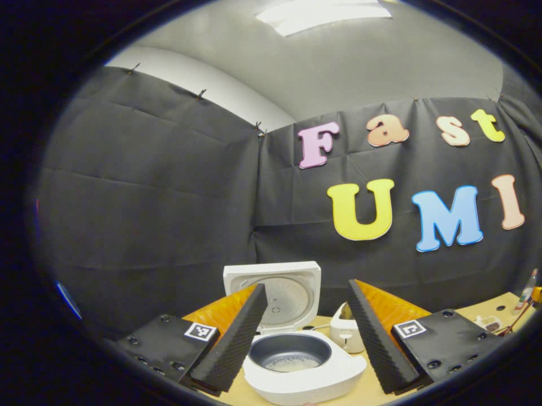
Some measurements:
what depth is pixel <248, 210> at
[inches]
48.2in
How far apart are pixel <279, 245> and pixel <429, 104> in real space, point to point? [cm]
138.3cm
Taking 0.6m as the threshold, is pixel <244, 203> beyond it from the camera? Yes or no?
yes
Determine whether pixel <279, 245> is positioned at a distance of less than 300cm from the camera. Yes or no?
yes
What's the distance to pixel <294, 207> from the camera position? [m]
1.047m
